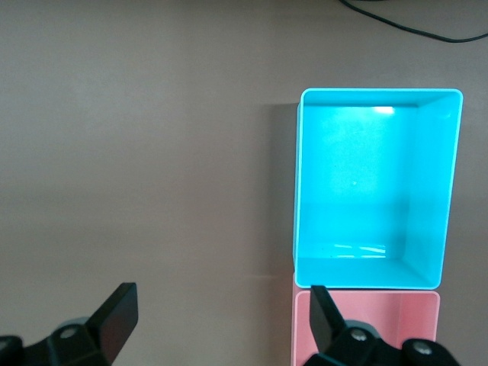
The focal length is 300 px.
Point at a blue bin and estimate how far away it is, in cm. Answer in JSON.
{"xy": [374, 190], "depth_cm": 55.6}
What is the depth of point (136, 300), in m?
0.153
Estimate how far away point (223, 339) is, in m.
0.609
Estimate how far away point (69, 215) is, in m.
0.579
